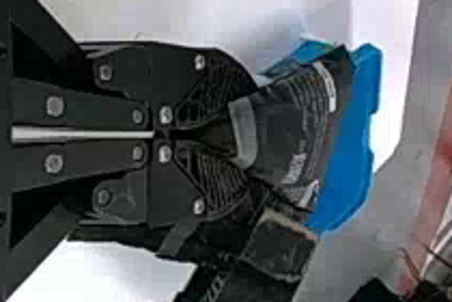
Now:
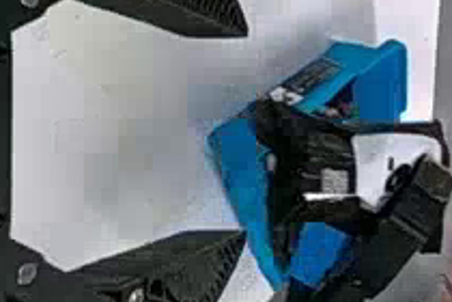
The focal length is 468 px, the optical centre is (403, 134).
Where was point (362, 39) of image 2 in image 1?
[336, 39]
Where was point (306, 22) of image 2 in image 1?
[278, 20]
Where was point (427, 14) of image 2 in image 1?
[405, 11]
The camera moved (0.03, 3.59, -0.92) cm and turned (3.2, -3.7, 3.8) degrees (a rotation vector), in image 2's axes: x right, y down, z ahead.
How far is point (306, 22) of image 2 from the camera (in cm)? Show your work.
In image 1: (278, 20)
Lens distortion: small
Corrected for the turn = (278, 20) rotated by (-3.2, 3.7, -3.8) degrees = (305, 56)
Parallax in y = 56 - 22 = 34 px
Pixels from centre = 56 - 134 = -78 px
Depth = (focal length * move down - pixels from centre * move ahead) / parallax = (468 * 3.59 - (-78) * (-0.92)) / 34 = (1680.12 - 71.76) / 34 = 1608.36 / 34 = 47.3 cm
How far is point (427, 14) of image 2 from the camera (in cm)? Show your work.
In image 1: (405, 11)
Lens distortion: small
Corrected for the turn = (405, 11) rotated by (-3.2, 3.7, -3.8) degrees = (428, 38)
Parallax in y = 38 - 14 = 24 px
Pixels from centre = 38 - 134 = -96 px
Depth = (focal length * move down - pixels from centre * move ahead) / parallax = (468 * 3.59 - (-96) * (-0.92)) / 24 = (1680.12 - 88.32) / 24 = 1591.8 / 24 = 66.3 cm
